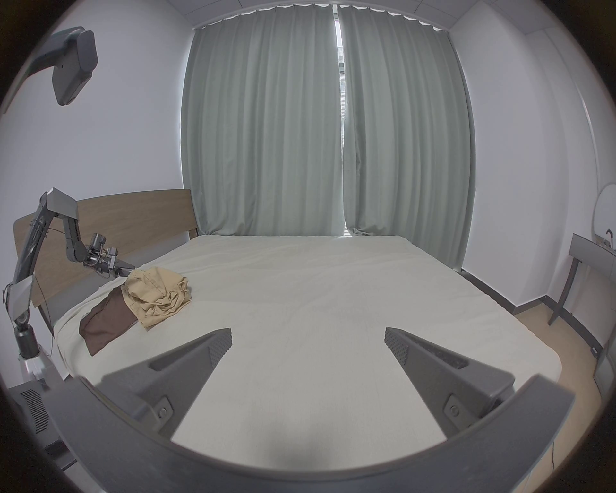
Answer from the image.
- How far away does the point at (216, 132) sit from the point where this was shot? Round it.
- 121cm
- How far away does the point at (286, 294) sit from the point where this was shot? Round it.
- 62cm
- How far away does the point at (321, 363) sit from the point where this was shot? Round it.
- 34cm
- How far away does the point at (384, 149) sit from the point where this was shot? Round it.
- 117cm
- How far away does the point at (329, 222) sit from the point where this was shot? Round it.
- 144cm
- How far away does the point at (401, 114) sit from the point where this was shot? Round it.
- 107cm
